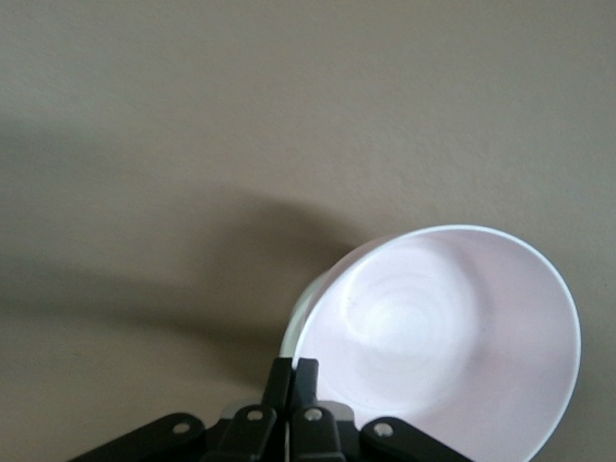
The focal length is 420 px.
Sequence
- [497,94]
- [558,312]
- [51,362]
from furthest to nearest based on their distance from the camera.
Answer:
[497,94], [51,362], [558,312]

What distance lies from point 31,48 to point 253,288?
0.166 metres

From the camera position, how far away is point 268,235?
0.248 m

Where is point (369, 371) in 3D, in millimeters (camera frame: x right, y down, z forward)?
(33, 74, 221)

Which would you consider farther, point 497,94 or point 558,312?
point 497,94

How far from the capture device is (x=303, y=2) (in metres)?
0.234

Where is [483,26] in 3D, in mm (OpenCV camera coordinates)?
(107, -124, 255)

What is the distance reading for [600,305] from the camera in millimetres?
303

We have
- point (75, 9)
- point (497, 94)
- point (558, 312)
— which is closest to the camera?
point (558, 312)

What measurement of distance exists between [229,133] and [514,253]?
157 mm

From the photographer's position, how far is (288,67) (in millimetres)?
237

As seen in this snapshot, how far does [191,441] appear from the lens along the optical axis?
0.106 m

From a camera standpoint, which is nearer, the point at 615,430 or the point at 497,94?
the point at 497,94

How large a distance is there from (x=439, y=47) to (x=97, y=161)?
0.670ft

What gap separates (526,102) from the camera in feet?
0.881

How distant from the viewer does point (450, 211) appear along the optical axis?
0.883ft

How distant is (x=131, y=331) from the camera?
0.241 metres

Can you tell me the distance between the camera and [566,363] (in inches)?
6.87

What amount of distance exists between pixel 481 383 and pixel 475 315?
0.034 m

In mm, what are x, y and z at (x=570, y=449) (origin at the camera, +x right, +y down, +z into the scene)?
(204, 170, 316)

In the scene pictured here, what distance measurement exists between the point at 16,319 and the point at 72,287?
3.3 cm

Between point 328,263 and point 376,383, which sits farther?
point 328,263

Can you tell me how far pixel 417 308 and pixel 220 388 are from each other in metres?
0.128
